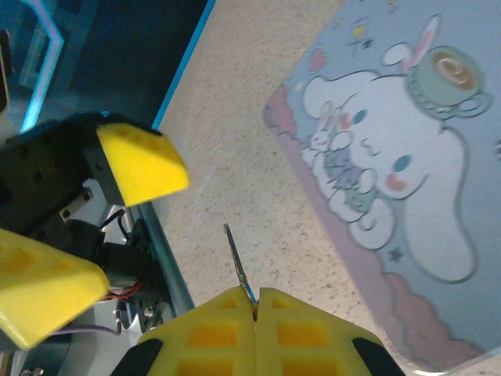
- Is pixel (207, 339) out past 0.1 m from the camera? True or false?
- False
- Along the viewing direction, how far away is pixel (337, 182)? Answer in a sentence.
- From where the picture was taken, pixel (337, 182) is about 0.147 m away.
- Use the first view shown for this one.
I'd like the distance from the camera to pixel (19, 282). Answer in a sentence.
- The image puts pixel (19, 282) at a depth of 0.106 m.
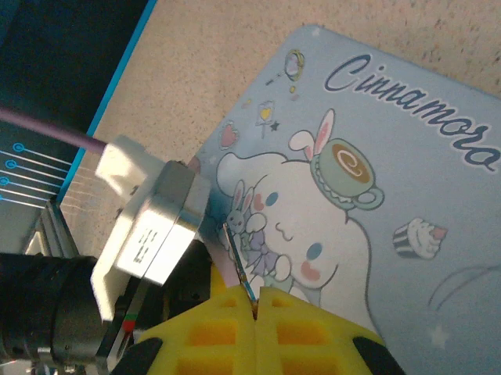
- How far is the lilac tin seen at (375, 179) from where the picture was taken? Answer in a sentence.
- The camera is separated from the lilac tin seen at (375, 179) by 0.122 m.
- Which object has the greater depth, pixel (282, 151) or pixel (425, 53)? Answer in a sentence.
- As for pixel (282, 151) and pixel (425, 53), the farther away is pixel (425, 53).
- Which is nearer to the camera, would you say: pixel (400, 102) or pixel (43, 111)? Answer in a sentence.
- Between pixel (400, 102) and pixel (43, 111), the one more in the foreground is pixel (400, 102).
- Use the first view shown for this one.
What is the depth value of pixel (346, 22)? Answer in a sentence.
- Seen from the camera, pixel (346, 22) lies at a depth of 0.170 m.
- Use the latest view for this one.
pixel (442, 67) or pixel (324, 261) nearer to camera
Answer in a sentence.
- Depth-wise, of pixel (442, 67) and pixel (324, 261), the nearer is pixel (324, 261).
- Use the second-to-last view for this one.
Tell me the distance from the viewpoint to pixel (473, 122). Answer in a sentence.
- The depth of pixel (473, 122) is 0.107 m.
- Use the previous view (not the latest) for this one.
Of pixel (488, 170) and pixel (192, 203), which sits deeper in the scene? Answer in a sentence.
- Between pixel (192, 203) and pixel (488, 170), the one that lies farther from the camera is pixel (192, 203).
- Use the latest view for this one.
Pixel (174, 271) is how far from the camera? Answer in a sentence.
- The depth at pixel (174, 271) is 0.176 m.
